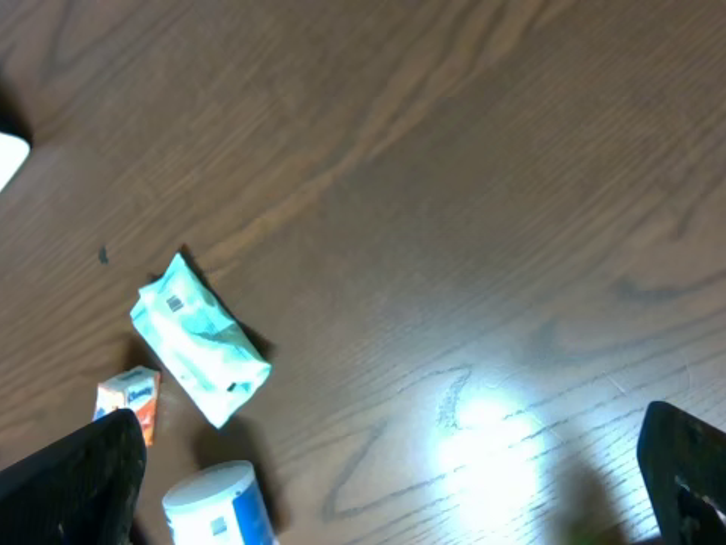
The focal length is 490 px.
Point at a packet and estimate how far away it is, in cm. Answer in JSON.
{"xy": [197, 339], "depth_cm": 41.0}
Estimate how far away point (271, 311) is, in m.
0.42
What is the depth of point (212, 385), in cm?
41.3
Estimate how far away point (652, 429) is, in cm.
9.0
